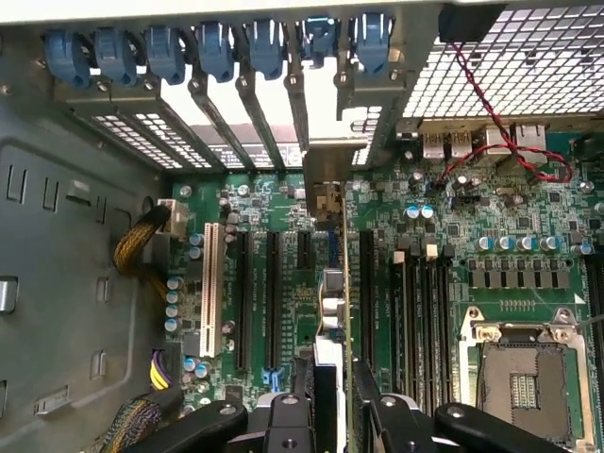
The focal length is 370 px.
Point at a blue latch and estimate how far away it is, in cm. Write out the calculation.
Location: (66, 58)
Opposite edges: (67, 31), (67, 82)
Size in the image = 82 − 31 = 51 px
Real size ≈ 1.9 cm
Depth = focal length × real size ÷ size in the image = 370 × 1.9 ÷ 51 = 13.8 cm
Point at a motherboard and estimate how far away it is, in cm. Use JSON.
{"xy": [477, 273], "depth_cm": 23.5}
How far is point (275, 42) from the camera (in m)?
0.139
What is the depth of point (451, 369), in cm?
23.0
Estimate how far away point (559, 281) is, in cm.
22.9
